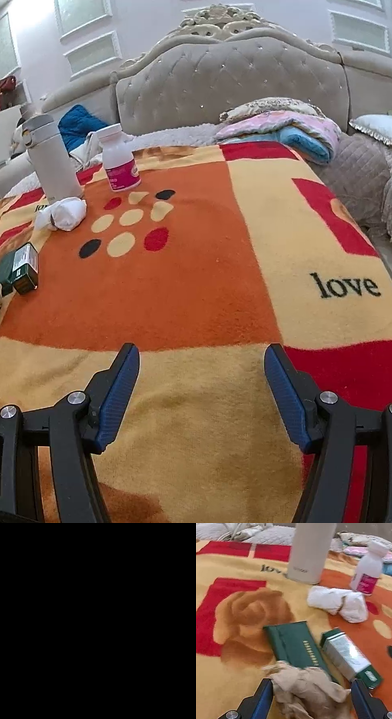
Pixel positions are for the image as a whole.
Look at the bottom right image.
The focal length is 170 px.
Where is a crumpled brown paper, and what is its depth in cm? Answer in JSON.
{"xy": [311, 696], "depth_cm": 11.4}
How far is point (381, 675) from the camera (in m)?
0.18
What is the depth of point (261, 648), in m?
0.17
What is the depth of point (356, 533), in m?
1.19
